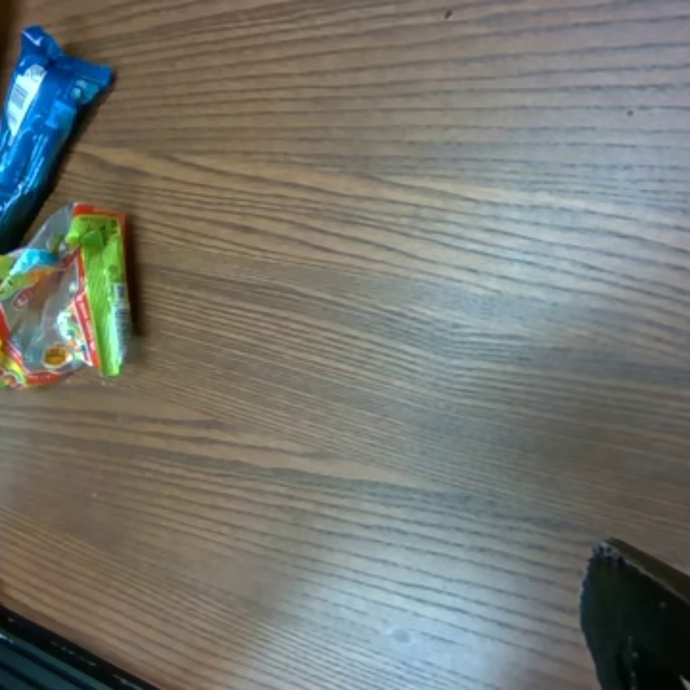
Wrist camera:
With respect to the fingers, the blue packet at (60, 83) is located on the left.
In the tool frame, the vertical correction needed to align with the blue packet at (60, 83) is 5.7 cm up.
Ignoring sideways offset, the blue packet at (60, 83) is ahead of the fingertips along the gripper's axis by 35.6 cm.
